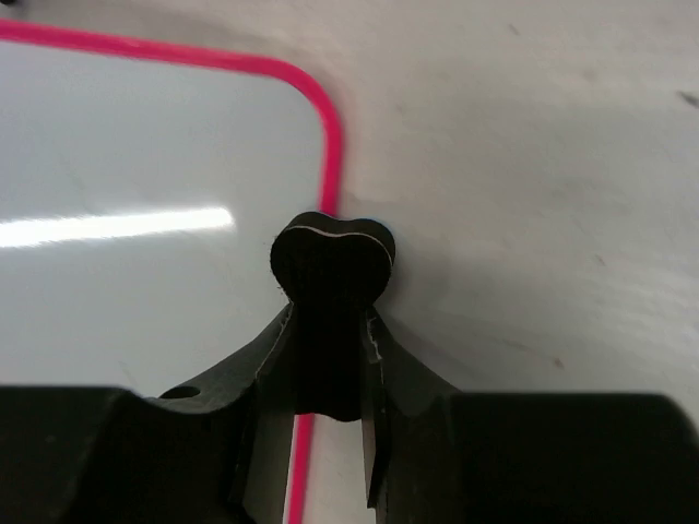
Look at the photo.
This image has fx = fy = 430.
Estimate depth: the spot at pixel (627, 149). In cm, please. 11.2 centimeters
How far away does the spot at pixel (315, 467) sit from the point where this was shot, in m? 0.198 meters
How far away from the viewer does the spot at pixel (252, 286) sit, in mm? 189 millimeters
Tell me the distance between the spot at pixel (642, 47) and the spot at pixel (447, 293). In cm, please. 8.5 centimeters
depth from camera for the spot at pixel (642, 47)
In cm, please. 10.5 centimeters
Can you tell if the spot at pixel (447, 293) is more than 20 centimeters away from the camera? no
